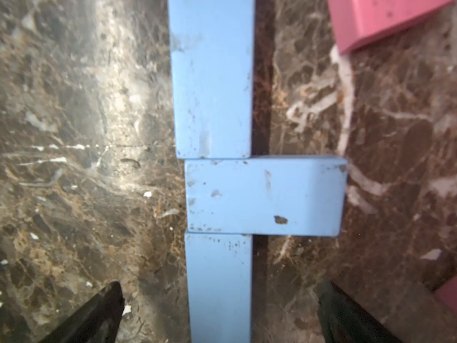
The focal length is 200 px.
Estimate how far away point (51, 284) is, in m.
0.11
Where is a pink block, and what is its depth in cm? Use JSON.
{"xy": [365, 21], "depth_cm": 6.0}
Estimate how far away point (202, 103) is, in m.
0.07
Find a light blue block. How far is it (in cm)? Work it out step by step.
Position in the image: (210, 27)
Edges: (172, 79), (252, 79)
Size in the image = 252 − 172 = 80 px
True size ≈ 2.8 cm
Depth = focal length × true size / size in the image = 200 × 2.8 / 80 = 7.0 cm
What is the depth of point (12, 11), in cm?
8.1
